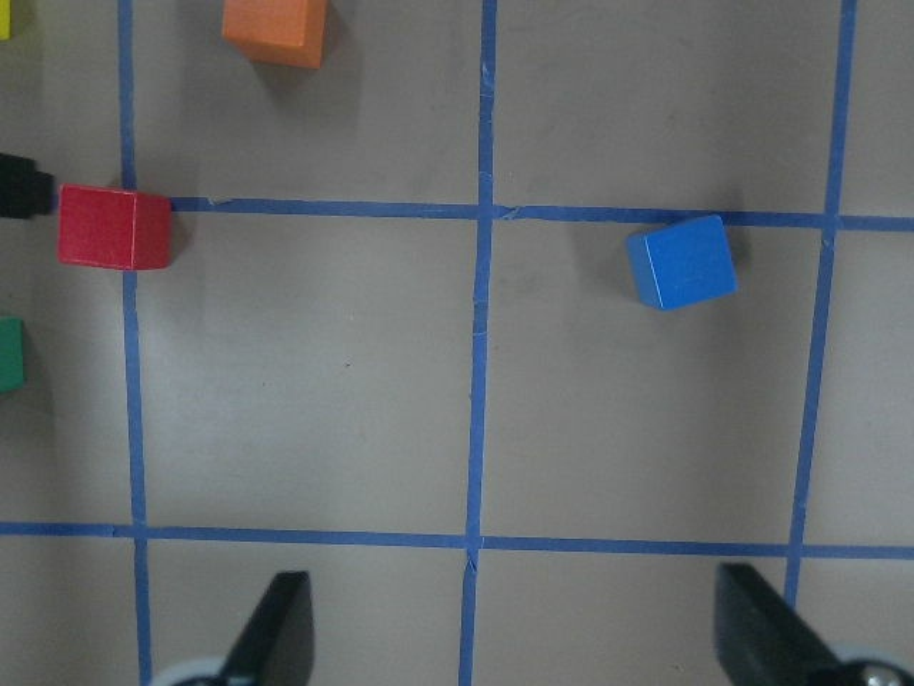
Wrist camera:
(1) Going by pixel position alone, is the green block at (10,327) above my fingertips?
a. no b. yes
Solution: b. yes
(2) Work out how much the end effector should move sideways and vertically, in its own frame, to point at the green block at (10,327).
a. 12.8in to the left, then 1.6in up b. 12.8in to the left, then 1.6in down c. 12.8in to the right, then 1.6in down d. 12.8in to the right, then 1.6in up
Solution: a. 12.8in to the left, then 1.6in up
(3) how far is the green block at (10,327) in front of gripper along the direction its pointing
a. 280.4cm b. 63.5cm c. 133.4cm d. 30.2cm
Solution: d. 30.2cm
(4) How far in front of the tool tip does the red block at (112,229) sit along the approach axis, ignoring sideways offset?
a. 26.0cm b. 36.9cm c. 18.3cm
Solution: a. 26.0cm
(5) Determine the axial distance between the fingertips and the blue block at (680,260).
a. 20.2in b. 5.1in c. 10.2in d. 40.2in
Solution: c. 10.2in
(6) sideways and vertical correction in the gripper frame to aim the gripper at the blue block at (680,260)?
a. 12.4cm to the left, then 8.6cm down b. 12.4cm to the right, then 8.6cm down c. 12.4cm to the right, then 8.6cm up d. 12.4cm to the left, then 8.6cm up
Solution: c. 12.4cm to the right, then 8.6cm up
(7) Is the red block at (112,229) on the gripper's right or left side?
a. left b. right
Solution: a. left
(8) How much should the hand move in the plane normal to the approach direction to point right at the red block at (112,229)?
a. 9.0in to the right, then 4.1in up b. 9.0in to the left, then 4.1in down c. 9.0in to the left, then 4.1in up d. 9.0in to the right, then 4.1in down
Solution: c. 9.0in to the left, then 4.1in up
